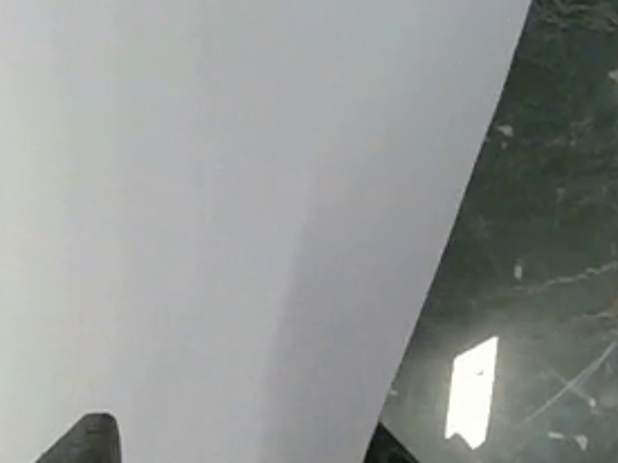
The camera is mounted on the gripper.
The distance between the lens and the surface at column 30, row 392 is 29.4cm.
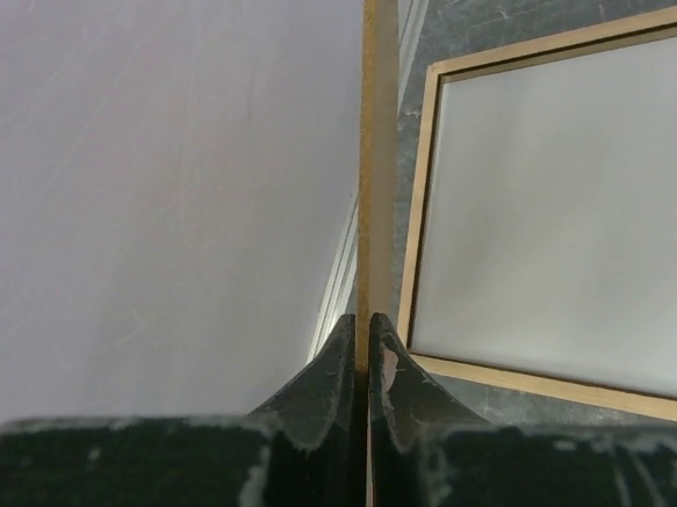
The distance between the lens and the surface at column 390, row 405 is 8.1cm.
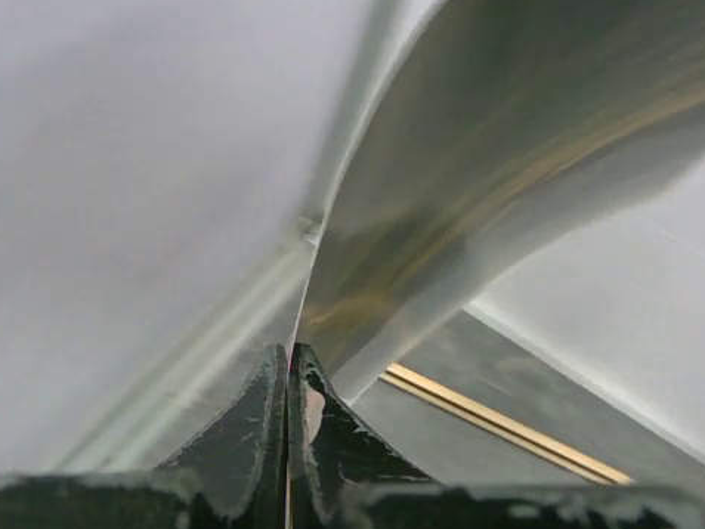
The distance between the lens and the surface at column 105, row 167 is 43.6cm.
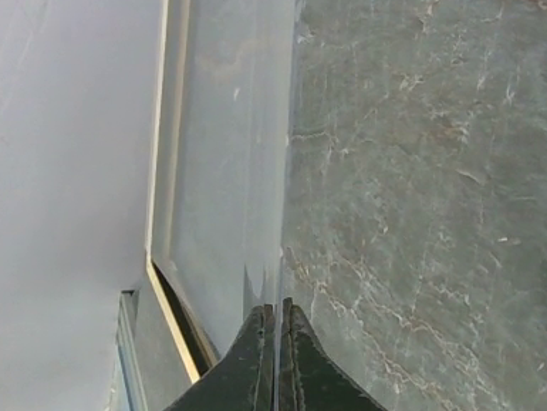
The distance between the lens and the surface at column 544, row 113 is 15.1cm.
